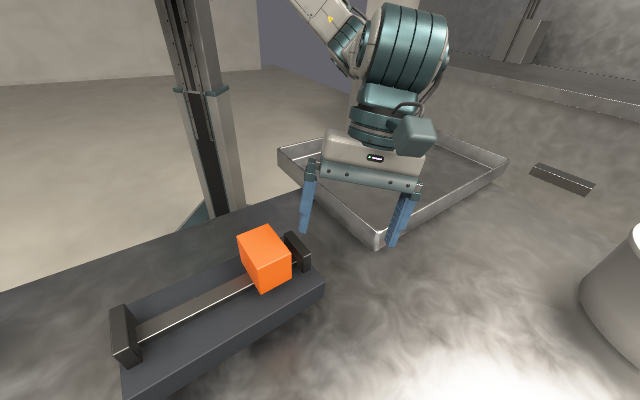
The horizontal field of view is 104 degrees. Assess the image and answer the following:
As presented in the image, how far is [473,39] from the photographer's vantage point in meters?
2.144

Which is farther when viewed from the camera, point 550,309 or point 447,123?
point 447,123

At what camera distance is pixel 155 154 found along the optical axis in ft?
7.654

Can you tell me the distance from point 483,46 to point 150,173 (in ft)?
9.816

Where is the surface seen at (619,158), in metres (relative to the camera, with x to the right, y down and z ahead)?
(1.373, -0.190, 1.143)

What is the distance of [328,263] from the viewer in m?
0.490

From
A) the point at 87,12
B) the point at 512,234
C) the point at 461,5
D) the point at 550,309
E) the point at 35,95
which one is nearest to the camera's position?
the point at 550,309

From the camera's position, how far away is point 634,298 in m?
0.369

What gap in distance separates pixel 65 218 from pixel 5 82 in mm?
4005

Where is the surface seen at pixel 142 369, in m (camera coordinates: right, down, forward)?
(-0.198, 0.189, 0.278)

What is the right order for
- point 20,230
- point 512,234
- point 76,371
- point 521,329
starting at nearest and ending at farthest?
1. point 76,371
2. point 521,329
3. point 512,234
4. point 20,230

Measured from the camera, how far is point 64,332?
1.190 feet

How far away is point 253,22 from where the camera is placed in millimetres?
5072

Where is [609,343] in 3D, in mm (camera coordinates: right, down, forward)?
(462, 229, 398)

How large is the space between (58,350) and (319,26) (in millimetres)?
703

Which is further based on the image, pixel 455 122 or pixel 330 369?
pixel 455 122

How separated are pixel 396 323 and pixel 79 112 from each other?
165.56 inches

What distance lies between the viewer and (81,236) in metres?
1.503

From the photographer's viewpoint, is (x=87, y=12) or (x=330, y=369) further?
(x=87, y=12)

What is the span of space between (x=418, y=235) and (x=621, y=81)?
197.0 centimetres

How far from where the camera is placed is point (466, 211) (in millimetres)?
649

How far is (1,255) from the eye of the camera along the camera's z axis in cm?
136.4

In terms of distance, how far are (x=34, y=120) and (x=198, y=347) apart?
404.0cm
